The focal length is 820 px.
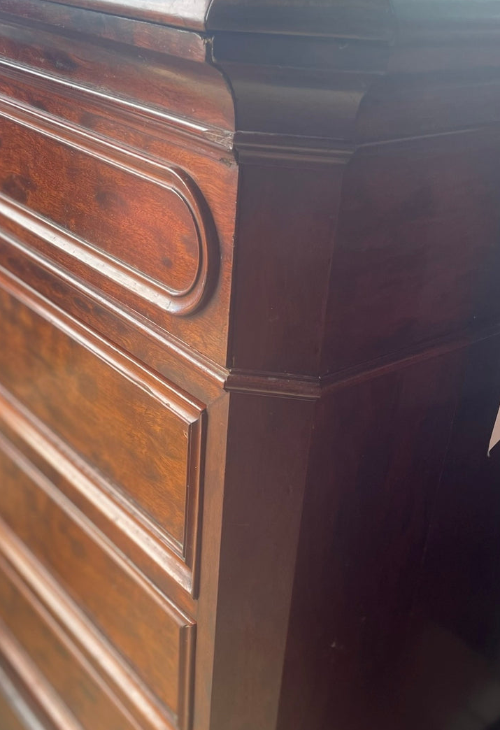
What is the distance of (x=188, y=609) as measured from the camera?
0.48 m

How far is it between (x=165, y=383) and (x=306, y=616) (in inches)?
6.4

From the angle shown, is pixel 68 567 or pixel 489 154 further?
pixel 68 567

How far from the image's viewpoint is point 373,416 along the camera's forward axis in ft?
1.43

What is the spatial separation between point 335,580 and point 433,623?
0.15 metres

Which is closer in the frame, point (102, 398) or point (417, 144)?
point (417, 144)

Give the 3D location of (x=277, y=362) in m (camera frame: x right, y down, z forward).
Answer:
(0.01, 0.00, 0.39)

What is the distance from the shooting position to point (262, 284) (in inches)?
14.5

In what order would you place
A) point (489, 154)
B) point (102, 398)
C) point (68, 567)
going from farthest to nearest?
point (68, 567), point (102, 398), point (489, 154)

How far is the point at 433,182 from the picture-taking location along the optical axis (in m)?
0.39

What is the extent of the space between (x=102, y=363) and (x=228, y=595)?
0.51ft

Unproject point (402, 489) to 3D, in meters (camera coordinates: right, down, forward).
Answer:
(0.09, 0.07, 0.48)

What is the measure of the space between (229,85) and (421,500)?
29cm

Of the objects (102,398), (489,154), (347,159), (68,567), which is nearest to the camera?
(347,159)

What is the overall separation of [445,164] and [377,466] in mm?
165

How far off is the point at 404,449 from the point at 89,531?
0.23 m

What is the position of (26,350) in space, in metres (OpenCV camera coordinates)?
(-0.16, -0.01, 0.58)

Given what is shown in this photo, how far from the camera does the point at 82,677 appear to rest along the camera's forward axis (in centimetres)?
65

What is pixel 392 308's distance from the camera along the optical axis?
1.33 feet

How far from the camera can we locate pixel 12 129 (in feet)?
1.60

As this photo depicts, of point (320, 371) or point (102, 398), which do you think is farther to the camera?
point (102, 398)

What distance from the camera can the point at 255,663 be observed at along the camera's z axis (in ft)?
1.56

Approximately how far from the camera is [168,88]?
1.17 feet
